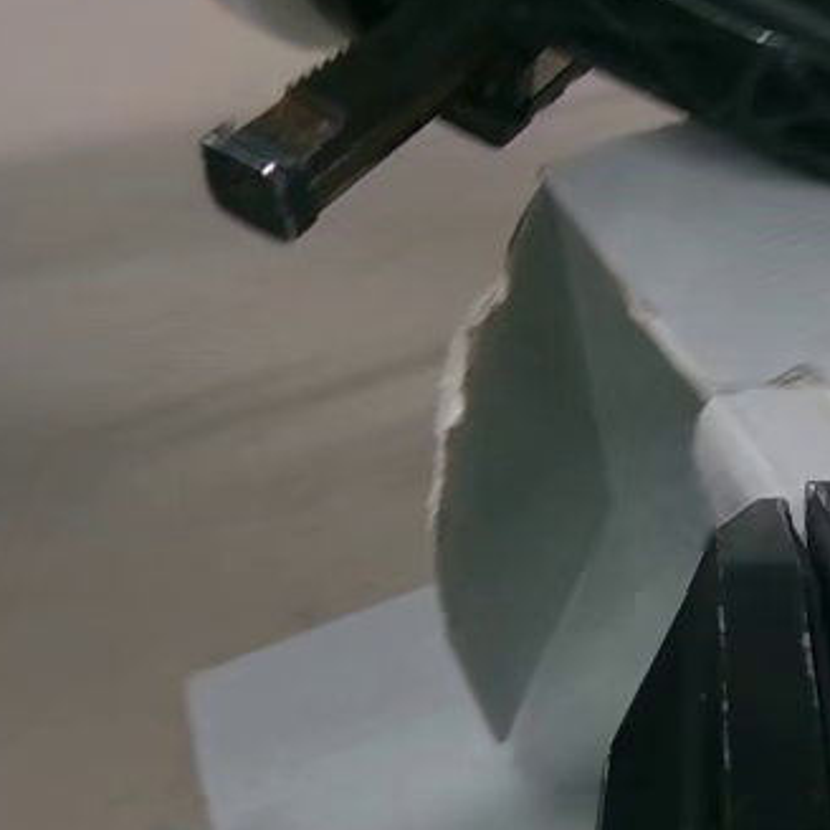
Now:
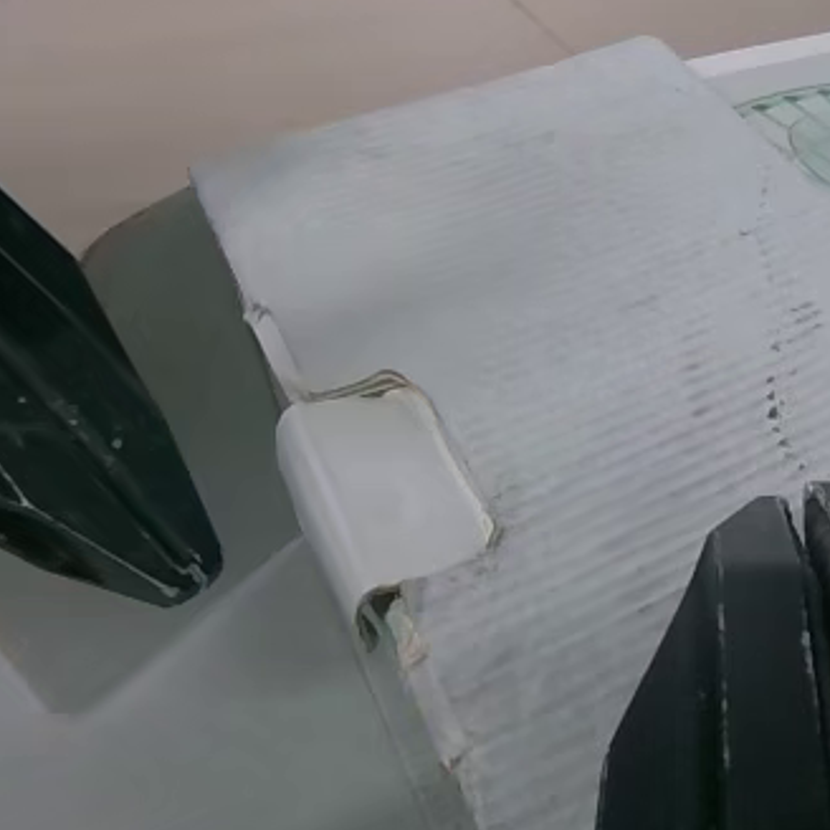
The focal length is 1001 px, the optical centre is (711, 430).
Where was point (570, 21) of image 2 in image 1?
hidden
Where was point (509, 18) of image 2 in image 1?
out of view
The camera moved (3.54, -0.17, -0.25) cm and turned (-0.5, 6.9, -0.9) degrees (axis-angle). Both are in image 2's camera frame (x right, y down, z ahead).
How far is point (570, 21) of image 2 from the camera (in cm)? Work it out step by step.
Match in image 1: hidden, so can't triangulate
Depth by eye: about 39.2 cm
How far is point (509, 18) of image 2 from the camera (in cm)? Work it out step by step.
Match in image 1: out of view, so can't triangulate
Depth by eye: about 39.0 cm
